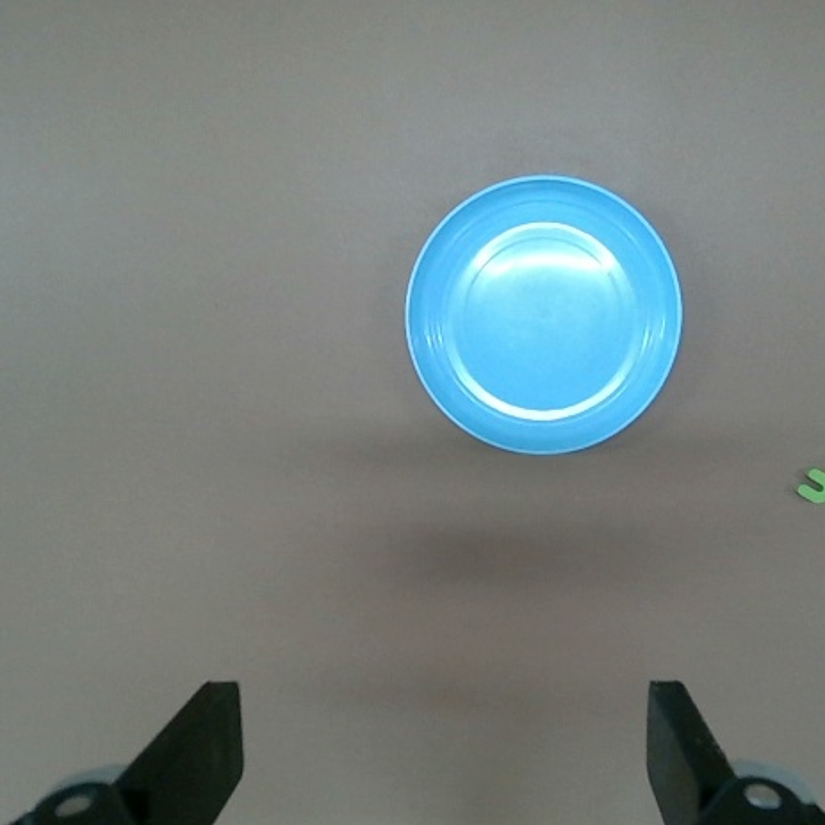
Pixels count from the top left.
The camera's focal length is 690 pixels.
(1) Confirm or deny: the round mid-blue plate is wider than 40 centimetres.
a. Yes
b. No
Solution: b. No
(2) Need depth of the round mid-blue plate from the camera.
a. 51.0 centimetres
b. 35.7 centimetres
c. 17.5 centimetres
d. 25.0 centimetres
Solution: a. 51.0 centimetres
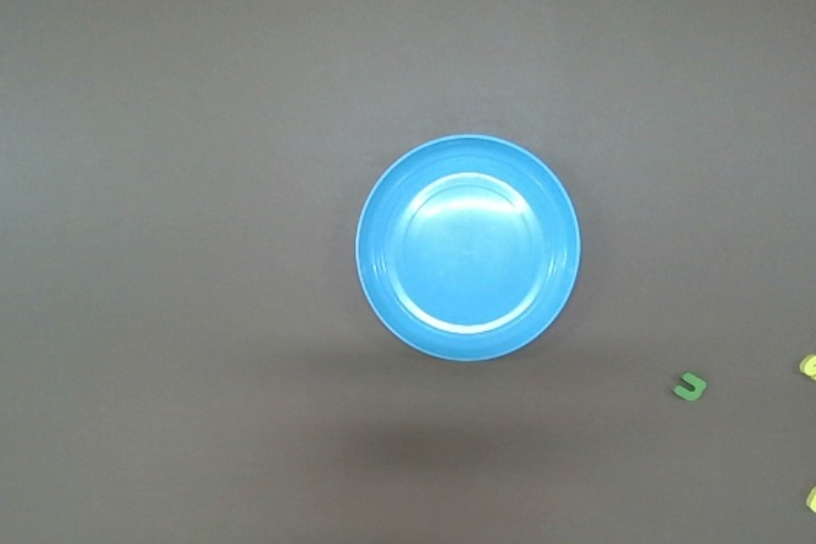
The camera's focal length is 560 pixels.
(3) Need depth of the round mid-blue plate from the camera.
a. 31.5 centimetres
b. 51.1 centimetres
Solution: b. 51.1 centimetres
